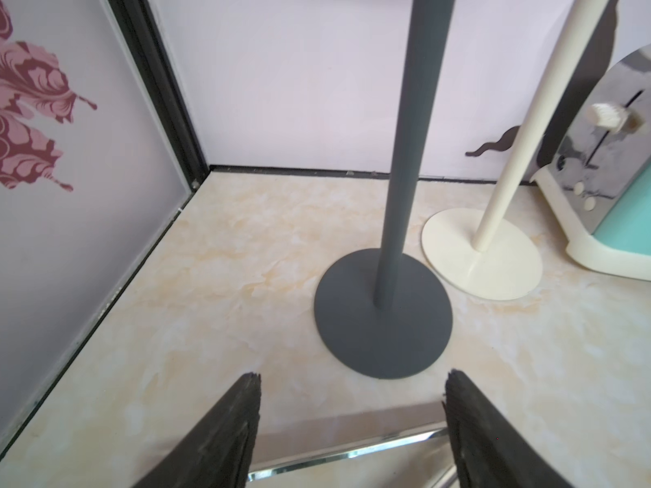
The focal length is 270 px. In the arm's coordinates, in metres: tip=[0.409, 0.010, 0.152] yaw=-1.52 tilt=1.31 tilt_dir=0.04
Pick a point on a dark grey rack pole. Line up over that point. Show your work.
Dark grey rack pole: pixel (383, 309)
Where the gripper would land: (345, 472)
Error right in the picture: about 0.037 m
Error up in the picture: about 0.117 m
Picture right, in the arm's axes = (cos(yaw), sin(yaw)) = (cos(-1.52), sin(-1.52)) = (0.051, -0.999)
Picture up, in the arm's axes = (-sin(yaw), cos(yaw)) = (0.999, 0.051)
Move = error right * picture right + error up * picture up = 0.037 * (0.051, -0.999) + 0.117 * (0.999, 0.051) = (0.119, -0.031) m
New position = tip + move = (0.409, 0.010) + (0.119, -0.031) = (0.528, -0.021) m
Length of the move = sqrt(0.119^2 + (-0.031)^2) = 0.123 m
Lined up already (within 0.02 m)? 0.123 >= 0.02, so no
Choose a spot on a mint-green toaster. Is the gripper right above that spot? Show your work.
Mint-green toaster: pixel (637, 181)
Where the gripper would land: (345, 472)
Error right in the picture: about 0.269 m
Error up in the picture: about 0.178 m
Picture right, in the arm's axes = (cos(yaw), sin(yaw)) = (cos(-1.52), sin(-1.52)) = (0.051, -0.999)
Picture up, in the arm's axes = (-sin(yaw), cos(yaw)) = (0.999, 0.051)
Move = error right * picture right + error up * picture up = 0.269 * (0.051, -0.999) + 0.178 * (0.999, 0.051) = (0.192, -0.260) m
New position = tip + move = (0.409, 0.010) + (0.192, -0.260) = (0.601, -0.250) m
Length of the move = sqrt(0.192^2 + (-0.260)^2) = 0.323 m
Lined up (within 0.02 m)? 0.323 >= 0.02, so no
